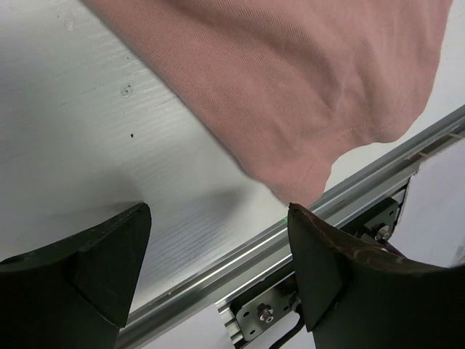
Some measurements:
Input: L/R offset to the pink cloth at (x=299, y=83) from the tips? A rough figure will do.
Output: It's 4 centimeters to the right.
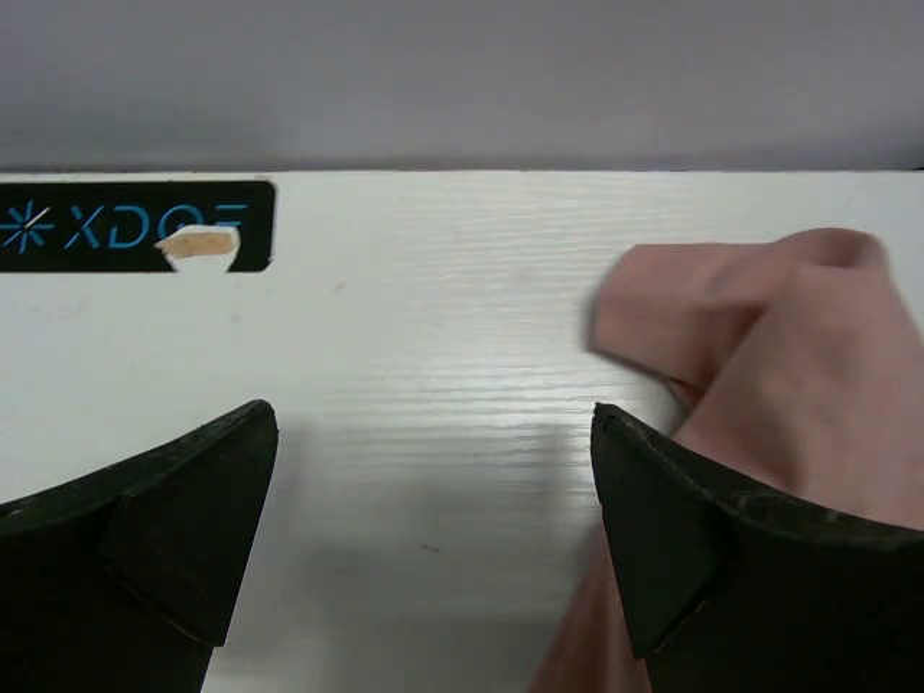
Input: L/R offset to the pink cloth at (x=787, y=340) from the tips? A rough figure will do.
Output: It's 9 centimeters to the right.
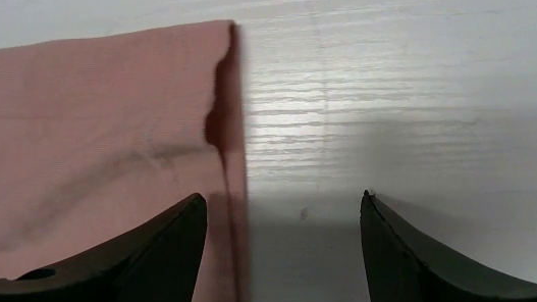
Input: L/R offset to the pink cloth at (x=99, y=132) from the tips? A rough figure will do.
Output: It's 8 centimeters to the left.
